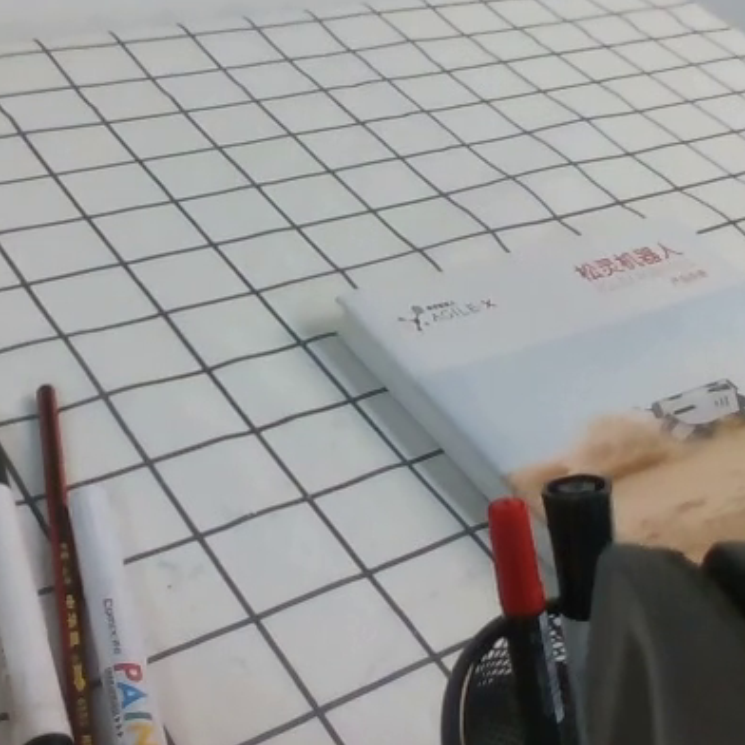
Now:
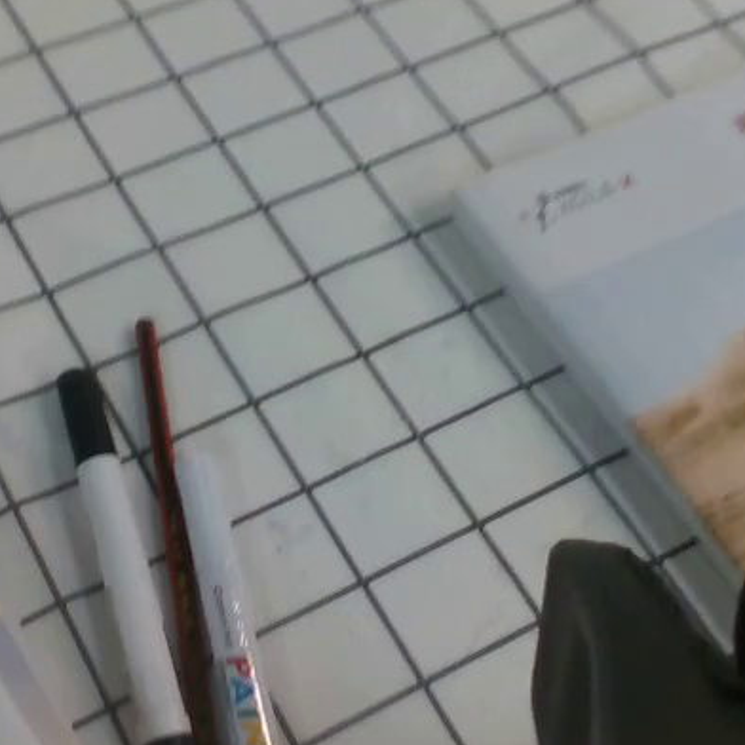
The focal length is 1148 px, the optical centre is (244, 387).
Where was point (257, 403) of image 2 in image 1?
[152, 463]
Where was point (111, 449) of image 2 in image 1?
[4, 482]
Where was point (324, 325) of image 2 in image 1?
[218, 406]
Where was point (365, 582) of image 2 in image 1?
[257, 618]
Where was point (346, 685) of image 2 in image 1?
[236, 708]
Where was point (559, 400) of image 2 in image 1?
[439, 476]
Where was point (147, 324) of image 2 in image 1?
[48, 389]
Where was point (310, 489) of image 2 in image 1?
[203, 536]
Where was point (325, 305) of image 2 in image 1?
[220, 390]
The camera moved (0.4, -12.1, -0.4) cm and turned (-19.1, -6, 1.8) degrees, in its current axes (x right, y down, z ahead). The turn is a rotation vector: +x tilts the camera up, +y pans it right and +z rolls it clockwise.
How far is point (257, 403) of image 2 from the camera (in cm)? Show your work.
In image 1: (152, 463)
Lens distortion: small
Corrected for the turn = (152, 463) rotated by (19.1, 6, -1.8) degrees = (269, 74)
Parallax in y = 74 - 403 = -329 px
Pixels from centre = 74 - 387 = -313 px
Depth = (focal length * move down - pixels from centre * move ahead) / parallax = (1148 * (-12.1) - (-313) * (-0.4)) / (-329) = (-13890.8 - 125.2) / (-329) = -14016 / (-329) = 42.6 cm
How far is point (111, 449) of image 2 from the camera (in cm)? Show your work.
In image 1: (4, 482)
Lens distortion: small
Corrected for the turn = (4, 482) rotated by (19.1, 6, -1.8) degrees = (120, 100)
Parallax in y = 100 - 449 = -349 px
Pixels from centre = 100 - 387 = -287 px
Depth = (focal length * move down - pixels from centre * move ahead) / parallax = (1148 * (-12.1) - (-287) * (-0.4)) / (-349) = (-13890.8 - 114.8) / (-349) = -14005.6 / (-349) = 40.1 cm
